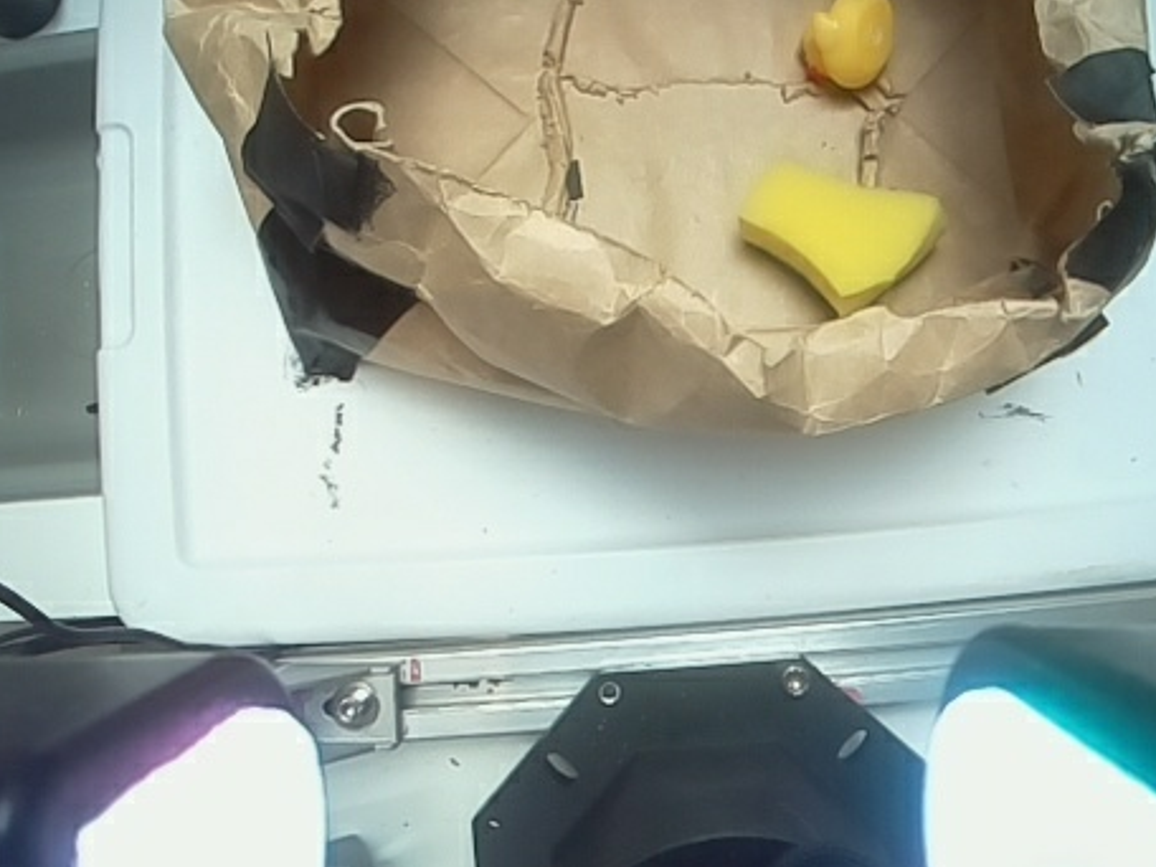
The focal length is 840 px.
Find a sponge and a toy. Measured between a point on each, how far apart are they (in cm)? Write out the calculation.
Sponge: at (842, 234), depth: about 28.4 cm
Toy: at (847, 36), depth: about 28.4 cm
Offset in the image plane: about 6.9 cm
Depth offset = 28.4 - 28.4 = 0.0 cm
Distance = sqrt(offset in the image plane^2 + depth offset^2) = sqrt(6.9^2 + 0.0^2) = 6.9 cm
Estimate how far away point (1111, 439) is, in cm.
30.7
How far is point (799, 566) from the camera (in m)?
0.303
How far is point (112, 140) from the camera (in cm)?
32.0
